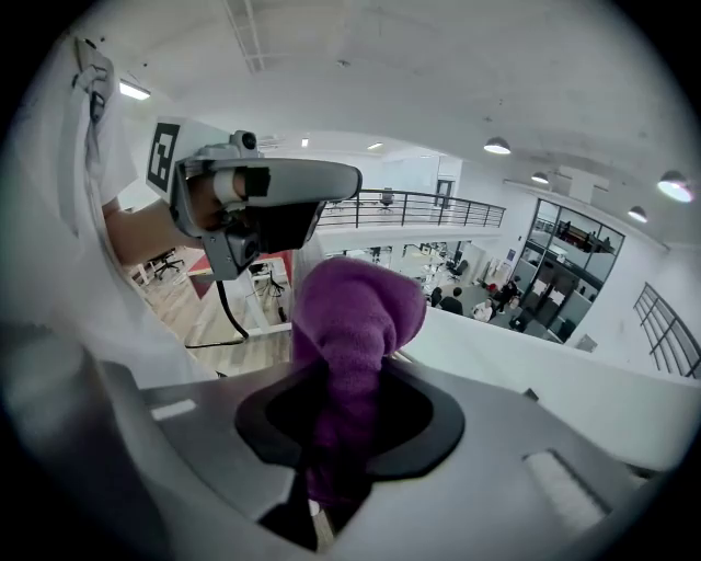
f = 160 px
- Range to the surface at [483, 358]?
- Looks like 1.323 meters.
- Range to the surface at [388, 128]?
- Looks like 2.719 meters.
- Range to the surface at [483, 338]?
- Looks like 1.350 meters.
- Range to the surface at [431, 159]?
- Looks like 4.684 meters.
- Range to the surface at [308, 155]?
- Looks like 6.058 meters.
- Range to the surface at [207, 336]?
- Looks like 1.172 meters.
